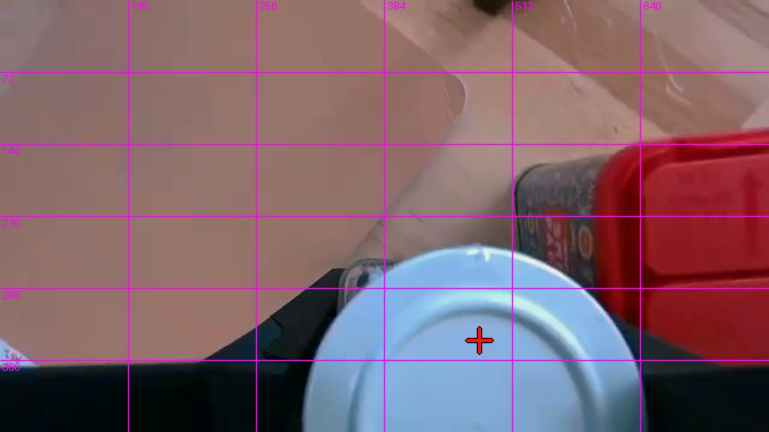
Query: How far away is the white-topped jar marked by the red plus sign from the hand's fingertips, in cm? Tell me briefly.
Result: 6 centimetres from the fingertips.
